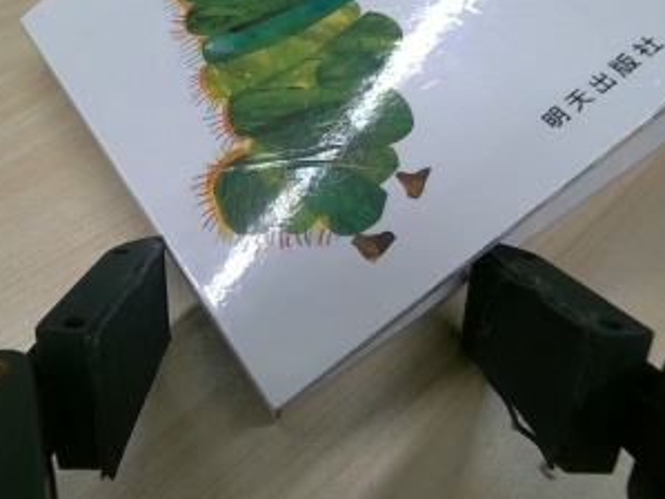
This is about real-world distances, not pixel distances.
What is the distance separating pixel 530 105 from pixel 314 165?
0.153 ft

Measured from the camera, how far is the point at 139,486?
0.088 metres

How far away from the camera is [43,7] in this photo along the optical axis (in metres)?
0.112

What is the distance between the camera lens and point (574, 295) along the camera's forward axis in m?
0.076

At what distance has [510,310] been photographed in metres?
0.083

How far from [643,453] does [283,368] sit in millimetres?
50

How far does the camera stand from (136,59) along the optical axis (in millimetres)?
101

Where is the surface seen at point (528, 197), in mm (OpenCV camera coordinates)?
(33, -9, 86)

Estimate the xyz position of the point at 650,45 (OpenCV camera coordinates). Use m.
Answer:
(0.063, -0.041, 0.104)

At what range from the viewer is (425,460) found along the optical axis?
0.096 m

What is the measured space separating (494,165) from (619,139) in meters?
0.030

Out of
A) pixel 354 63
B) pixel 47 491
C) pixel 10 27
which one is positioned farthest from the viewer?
pixel 10 27

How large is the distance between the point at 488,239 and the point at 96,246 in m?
0.087

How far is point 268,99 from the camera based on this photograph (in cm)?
9.4

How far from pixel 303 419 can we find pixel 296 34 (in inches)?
3.07

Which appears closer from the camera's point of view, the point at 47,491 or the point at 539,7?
the point at 47,491

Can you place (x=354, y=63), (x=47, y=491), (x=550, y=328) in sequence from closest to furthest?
(x=47, y=491)
(x=550, y=328)
(x=354, y=63)

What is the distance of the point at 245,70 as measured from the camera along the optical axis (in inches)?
3.80

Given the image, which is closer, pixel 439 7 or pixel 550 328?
pixel 550 328

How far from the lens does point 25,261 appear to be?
108 millimetres

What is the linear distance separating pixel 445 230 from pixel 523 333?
20mm

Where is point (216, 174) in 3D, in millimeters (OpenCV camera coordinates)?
(-22, -14, 91)

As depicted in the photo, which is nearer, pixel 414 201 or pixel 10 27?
pixel 414 201
